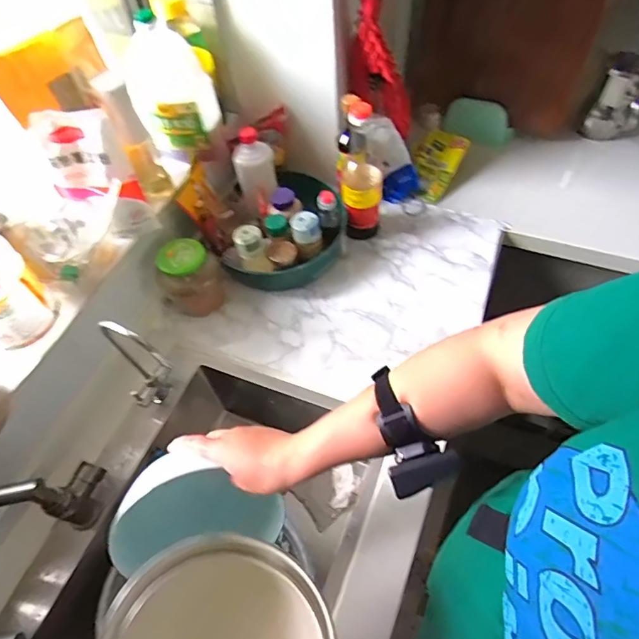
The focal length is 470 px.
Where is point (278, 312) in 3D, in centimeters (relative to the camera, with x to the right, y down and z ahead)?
(-8.0, -1.3, 92.0)

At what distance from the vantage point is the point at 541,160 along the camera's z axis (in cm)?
117.9

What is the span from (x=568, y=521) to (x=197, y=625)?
45.6 cm

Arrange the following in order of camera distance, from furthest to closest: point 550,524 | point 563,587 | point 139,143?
point 139,143, point 550,524, point 563,587

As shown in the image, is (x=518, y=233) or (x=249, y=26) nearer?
(x=249, y=26)

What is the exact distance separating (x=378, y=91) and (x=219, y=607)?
940mm

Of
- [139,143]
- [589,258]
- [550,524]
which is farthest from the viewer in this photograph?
[589,258]

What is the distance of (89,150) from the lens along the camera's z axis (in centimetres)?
71.4

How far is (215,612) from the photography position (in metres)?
0.547

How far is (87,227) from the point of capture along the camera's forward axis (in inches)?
31.00

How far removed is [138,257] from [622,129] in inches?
45.00

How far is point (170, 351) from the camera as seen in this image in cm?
87.8

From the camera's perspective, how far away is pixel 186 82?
2.747ft

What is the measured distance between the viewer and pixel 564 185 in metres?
1.221

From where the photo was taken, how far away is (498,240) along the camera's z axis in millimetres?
1002

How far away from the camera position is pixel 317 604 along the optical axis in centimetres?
41.8

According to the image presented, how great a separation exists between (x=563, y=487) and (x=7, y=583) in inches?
32.85

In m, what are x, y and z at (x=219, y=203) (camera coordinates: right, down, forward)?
(-0.202, -0.233, 0.955)

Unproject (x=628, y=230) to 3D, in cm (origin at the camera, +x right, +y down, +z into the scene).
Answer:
(86.6, -24.8, 130.4)

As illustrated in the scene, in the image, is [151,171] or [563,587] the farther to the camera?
[151,171]

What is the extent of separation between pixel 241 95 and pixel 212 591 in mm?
914

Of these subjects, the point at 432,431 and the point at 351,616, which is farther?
the point at 351,616

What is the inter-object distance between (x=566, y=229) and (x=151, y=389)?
118.8 centimetres
